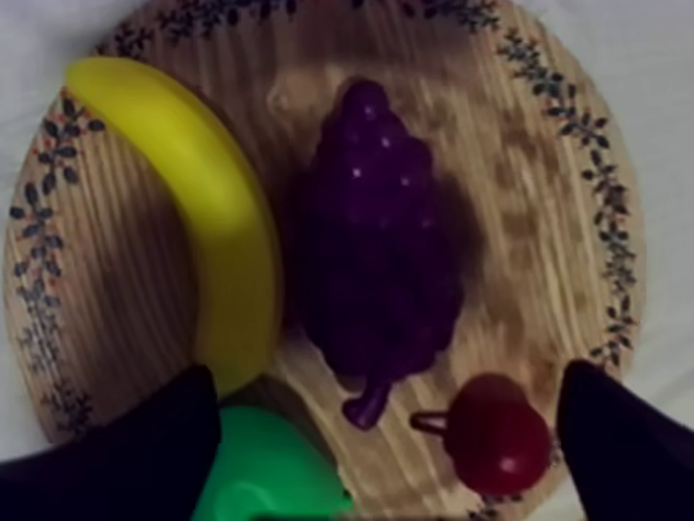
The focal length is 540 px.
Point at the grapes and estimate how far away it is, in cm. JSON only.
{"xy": [380, 241], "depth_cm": 18.6}
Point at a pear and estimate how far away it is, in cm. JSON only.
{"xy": [269, 477], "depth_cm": 17.2}
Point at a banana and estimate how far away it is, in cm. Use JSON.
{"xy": [212, 208], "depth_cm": 17.1}
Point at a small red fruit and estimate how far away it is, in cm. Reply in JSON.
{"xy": [497, 434], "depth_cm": 22.1}
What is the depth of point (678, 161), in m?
0.283
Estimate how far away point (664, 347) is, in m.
0.298
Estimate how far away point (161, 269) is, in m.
0.201
